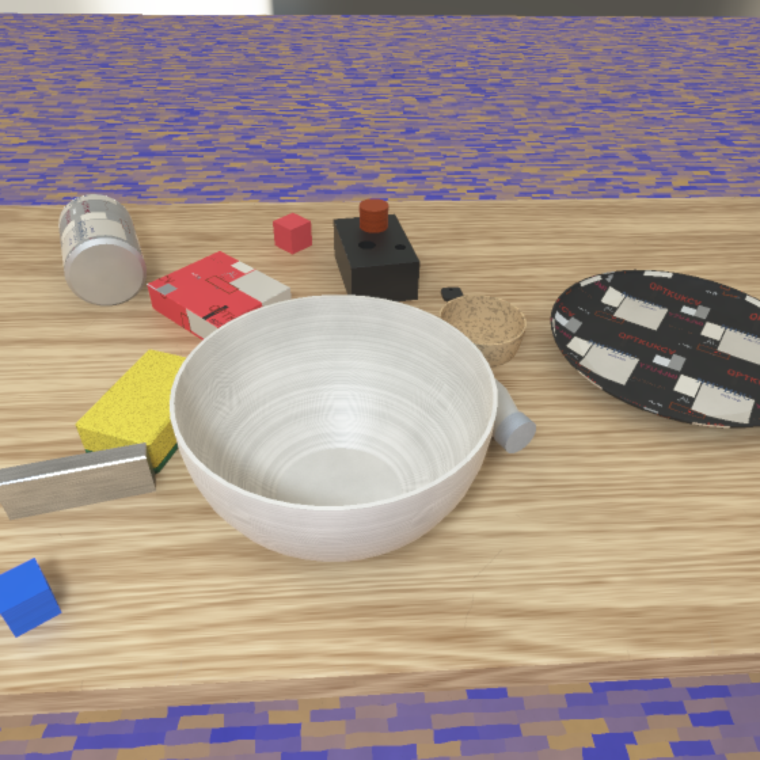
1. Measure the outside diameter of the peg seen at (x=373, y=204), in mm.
31
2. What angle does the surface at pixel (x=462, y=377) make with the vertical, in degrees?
9
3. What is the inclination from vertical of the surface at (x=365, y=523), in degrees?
3
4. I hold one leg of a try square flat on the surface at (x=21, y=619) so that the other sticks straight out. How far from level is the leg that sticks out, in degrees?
0
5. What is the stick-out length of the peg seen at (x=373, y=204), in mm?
24
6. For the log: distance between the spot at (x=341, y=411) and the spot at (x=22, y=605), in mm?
246
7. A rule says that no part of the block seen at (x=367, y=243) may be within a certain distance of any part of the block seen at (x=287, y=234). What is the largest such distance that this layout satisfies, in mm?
35
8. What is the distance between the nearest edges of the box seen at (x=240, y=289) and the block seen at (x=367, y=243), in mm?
60
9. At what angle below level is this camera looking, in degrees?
40
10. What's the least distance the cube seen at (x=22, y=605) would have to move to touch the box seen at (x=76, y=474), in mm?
58
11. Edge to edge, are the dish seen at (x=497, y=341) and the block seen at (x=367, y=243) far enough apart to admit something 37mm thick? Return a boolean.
True
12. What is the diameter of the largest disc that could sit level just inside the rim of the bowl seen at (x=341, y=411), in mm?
195
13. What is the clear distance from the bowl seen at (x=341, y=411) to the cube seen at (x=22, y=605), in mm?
103
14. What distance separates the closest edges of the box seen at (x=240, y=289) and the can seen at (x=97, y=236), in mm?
15
